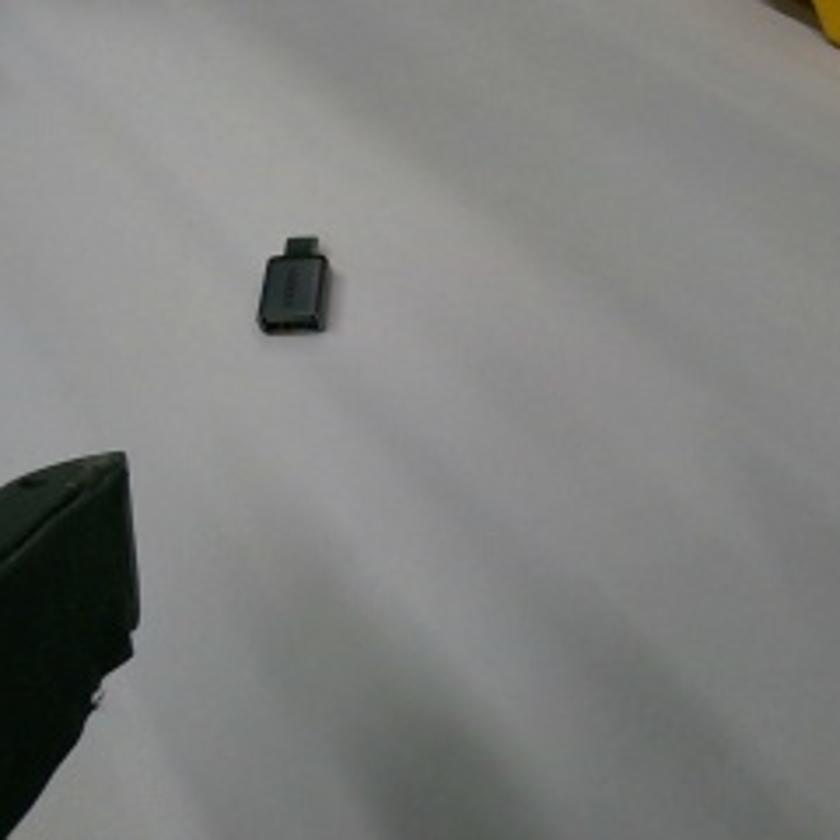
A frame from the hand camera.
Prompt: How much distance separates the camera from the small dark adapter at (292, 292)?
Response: 17.1 centimeters

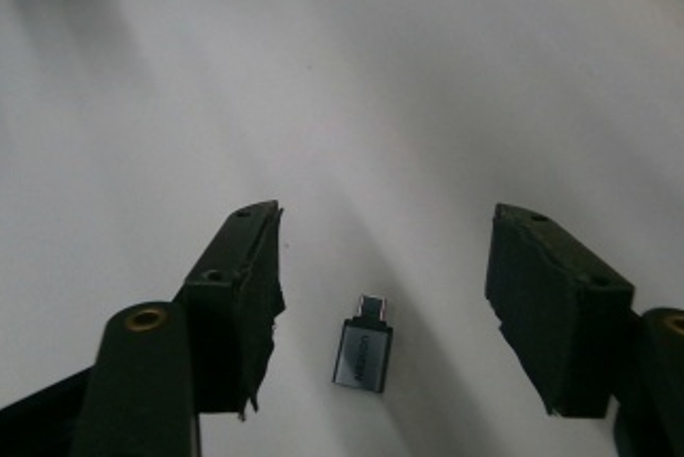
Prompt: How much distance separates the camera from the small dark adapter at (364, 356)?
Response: 13.0 centimeters

